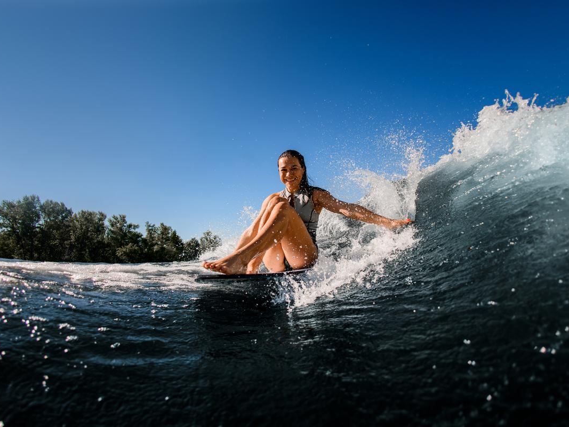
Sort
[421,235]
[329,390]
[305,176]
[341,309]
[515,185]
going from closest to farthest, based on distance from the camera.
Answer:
[329,390] < [341,309] < [515,185] < [421,235] < [305,176]

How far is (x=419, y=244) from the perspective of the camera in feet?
11.2

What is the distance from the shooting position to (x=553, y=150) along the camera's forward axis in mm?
3048

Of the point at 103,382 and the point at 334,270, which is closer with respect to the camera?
the point at 103,382

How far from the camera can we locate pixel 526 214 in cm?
246

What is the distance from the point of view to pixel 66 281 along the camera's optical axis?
3.58m

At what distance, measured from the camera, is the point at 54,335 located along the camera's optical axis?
199 centimetres

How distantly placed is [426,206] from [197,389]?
13.8 ft

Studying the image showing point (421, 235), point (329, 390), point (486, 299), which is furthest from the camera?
point (421, 235)

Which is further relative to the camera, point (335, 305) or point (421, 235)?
point (421, 235)

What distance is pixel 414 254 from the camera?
320 cm

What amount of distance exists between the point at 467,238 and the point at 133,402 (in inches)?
106

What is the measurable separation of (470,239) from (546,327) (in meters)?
1.44

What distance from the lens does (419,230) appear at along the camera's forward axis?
12.9 ft

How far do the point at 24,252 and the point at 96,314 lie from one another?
140 feet

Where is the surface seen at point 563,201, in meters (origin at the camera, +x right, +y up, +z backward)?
(2.01, 0.09, -2.31)

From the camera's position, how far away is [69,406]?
4.64 feet

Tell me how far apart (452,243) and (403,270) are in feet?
1.65

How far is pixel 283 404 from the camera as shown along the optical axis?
4.52ft

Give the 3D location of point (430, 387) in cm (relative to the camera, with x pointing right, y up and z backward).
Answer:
(59, -70, -130)

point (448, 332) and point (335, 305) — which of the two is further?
point (335, 305)

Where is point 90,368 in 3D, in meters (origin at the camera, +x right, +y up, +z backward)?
(-1.01, -0.81, -1.71)

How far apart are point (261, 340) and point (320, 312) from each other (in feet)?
1.92
